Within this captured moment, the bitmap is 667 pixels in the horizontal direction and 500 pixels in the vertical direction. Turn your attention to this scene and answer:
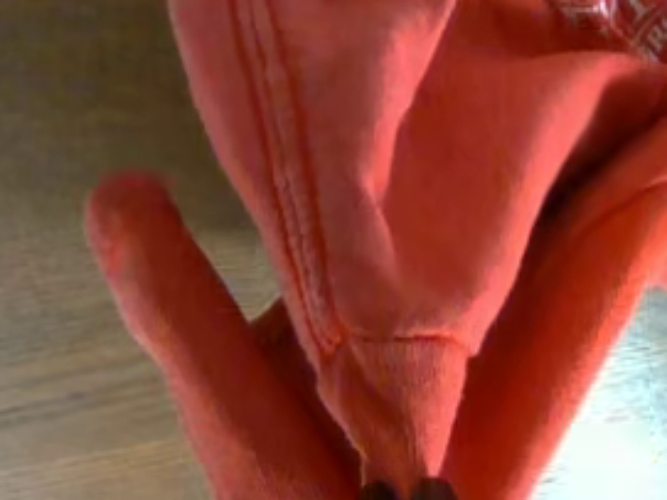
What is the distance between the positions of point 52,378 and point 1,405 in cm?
1.6

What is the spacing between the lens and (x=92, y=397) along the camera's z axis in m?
0.250

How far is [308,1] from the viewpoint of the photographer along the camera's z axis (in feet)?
0.608

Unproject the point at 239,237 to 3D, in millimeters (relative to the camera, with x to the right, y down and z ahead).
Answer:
(-27, -4, 243)

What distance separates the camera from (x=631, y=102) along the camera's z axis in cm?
23.4

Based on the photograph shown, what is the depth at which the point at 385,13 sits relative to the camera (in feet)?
0.618

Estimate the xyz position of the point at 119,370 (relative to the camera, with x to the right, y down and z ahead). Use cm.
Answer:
(-6.4, 3.6, 24.9)

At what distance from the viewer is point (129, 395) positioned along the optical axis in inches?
9.93

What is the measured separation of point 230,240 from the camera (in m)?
0.242

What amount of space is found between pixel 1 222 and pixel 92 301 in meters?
0.033

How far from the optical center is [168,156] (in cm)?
23.0

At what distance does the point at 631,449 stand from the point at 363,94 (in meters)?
0.207

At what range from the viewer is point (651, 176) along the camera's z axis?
0.748 feet

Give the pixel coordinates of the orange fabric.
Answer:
[409,410]

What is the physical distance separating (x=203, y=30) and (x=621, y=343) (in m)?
0.195
